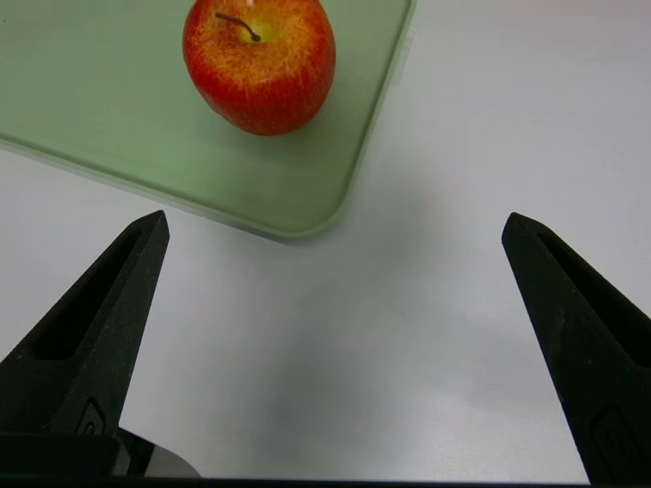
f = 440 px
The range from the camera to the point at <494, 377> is twenty-four centimetres.
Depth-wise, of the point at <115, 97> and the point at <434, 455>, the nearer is the point at <434, 455>.
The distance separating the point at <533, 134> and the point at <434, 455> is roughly nineteen centimetres.
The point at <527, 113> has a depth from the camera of twenty-six centimetres.
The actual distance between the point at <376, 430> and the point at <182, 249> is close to sixteen centimetres.
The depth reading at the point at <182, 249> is twenty-seven centimetres.
